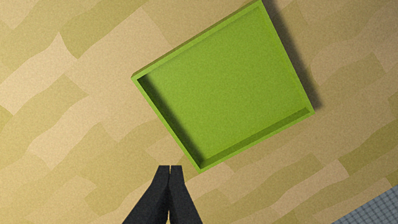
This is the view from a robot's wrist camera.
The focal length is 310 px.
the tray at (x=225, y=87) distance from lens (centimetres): 40.2
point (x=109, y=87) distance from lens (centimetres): 39.9
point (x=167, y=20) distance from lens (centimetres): 36.9
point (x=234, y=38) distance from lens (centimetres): 37.7
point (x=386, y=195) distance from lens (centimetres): 125.5
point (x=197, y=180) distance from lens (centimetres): 46.1
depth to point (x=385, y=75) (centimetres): 40.7
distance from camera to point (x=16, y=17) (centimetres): 36.1
